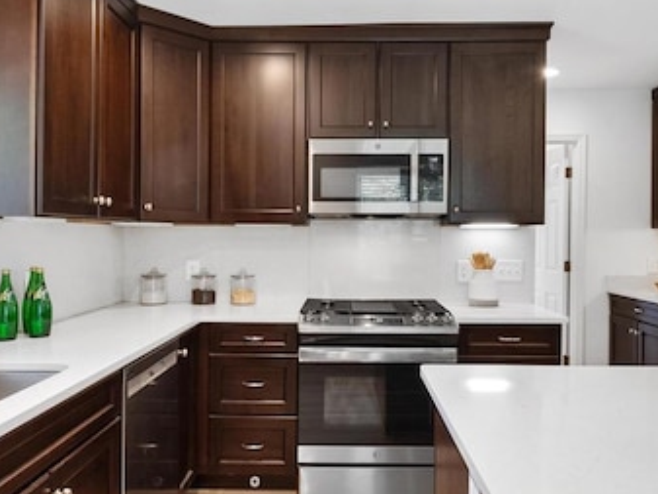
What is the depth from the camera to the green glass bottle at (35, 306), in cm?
226.4
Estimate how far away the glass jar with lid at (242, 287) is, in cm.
337.6
